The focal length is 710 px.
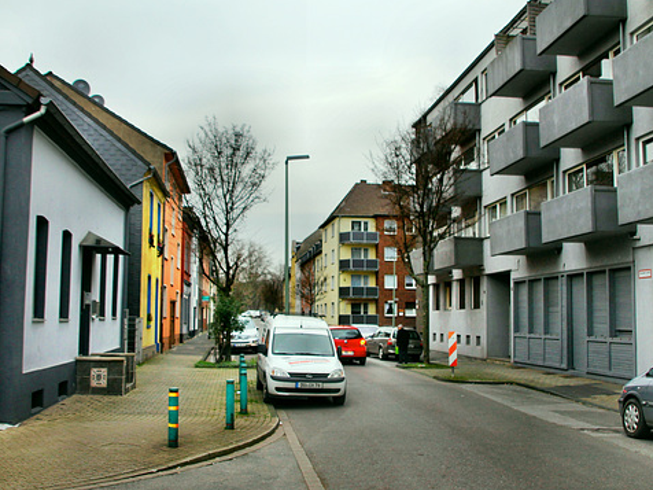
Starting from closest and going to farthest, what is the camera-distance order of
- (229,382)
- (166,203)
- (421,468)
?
(421,468) < (229,382) < (166,203)

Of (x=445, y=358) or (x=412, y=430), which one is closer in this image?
(x=412, y=430)

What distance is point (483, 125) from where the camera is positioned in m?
30.6

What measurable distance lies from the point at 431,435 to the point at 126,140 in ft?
73.4

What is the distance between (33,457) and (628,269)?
52.4ft

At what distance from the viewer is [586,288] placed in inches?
832

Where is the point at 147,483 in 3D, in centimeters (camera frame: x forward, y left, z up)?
(749, 189, -253)

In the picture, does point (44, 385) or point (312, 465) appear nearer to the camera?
point (312, 465)

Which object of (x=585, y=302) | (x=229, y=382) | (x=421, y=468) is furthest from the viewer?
(x=585, y=302)

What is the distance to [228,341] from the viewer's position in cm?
2566

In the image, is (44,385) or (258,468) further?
(44,385)

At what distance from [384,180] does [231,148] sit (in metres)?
6.03

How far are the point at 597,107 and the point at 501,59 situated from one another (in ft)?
24.8

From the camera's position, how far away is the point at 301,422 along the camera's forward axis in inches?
496

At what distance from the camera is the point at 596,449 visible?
9.86 m

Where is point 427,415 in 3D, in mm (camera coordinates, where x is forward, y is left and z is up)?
(13176, -1889, -3184)

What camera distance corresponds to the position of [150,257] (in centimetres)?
2695

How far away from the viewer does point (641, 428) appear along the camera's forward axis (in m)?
10.6

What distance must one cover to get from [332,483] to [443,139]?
20.7 m

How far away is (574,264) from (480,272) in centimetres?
847

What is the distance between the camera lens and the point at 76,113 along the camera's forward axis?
81.7 feet

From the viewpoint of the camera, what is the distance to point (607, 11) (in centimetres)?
1933

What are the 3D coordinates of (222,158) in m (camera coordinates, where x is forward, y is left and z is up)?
(26.52, 3.86, 3.22)
